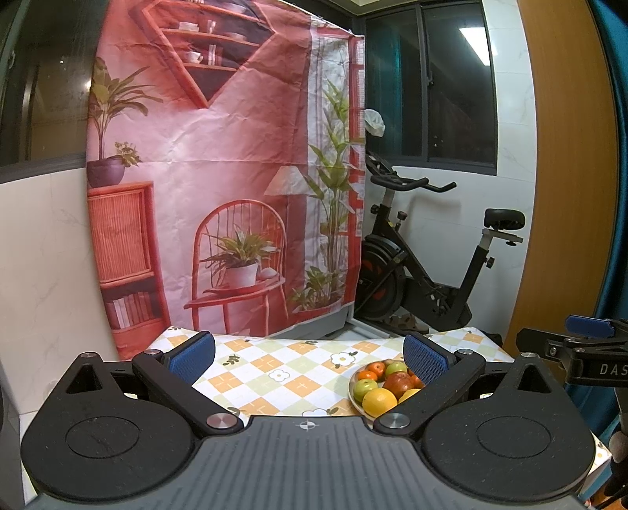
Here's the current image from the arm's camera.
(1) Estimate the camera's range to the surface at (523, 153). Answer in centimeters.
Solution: It's about 110.8 cm away.
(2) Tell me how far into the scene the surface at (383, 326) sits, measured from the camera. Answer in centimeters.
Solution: Its depth is about 166.3 cm.
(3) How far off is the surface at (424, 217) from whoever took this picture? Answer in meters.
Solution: It's about 1.620 m away.
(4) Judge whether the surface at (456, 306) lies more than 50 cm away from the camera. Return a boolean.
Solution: true
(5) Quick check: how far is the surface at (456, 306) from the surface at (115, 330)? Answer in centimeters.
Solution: They're about 143.5 cm apart.
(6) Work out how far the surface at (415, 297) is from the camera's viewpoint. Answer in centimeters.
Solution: I'd estimate 148.3 cm.
